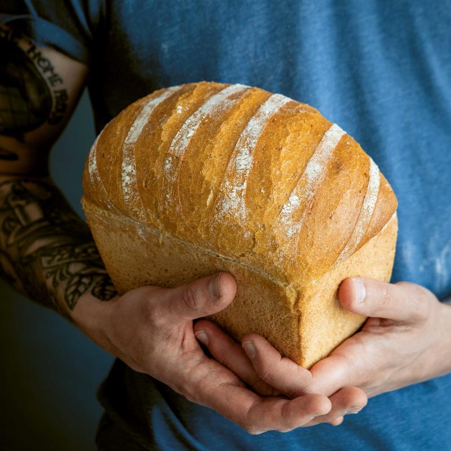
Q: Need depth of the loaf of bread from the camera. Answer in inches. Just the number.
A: 16.8
